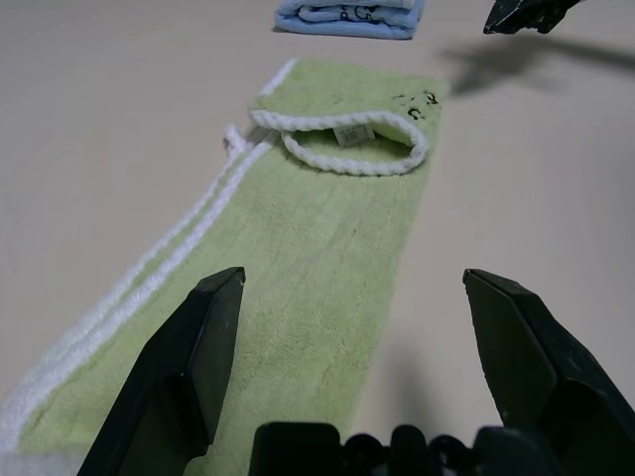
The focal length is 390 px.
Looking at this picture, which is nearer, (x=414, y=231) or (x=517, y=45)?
(x=414, y=231)

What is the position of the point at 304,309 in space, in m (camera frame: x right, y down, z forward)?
(-0.007, 0.030, 0.176)

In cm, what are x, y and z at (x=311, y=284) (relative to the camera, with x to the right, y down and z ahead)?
(-0.4, 2.0, 18.6)

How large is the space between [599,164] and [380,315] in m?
0.205

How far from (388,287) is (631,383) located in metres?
0.104

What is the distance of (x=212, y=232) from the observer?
0.211 m

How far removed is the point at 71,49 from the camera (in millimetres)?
416

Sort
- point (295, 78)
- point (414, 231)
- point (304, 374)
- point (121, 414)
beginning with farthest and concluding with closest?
point (295, 78)
point (414, 231)
point (304, 374)
point (121, 414)

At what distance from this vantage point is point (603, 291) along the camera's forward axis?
187 mm

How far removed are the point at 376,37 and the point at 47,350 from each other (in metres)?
0.437

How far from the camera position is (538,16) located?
0.313m

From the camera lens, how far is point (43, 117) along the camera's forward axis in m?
0.308

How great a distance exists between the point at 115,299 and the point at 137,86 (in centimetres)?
24.7

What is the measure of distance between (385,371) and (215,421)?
0.089 metres

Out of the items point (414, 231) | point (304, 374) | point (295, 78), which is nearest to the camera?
point (304, 374)

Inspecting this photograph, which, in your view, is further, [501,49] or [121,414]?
[501,49]

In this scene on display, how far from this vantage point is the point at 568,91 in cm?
34.0

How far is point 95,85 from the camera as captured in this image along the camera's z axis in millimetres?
348

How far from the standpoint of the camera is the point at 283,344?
165 millimetres

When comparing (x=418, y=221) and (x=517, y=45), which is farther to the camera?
(x=517, y=45)

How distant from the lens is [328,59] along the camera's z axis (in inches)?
15.20

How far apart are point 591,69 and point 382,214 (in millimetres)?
319

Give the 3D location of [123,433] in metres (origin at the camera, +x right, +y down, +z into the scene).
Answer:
(-0.031, 0.030, 0.061)
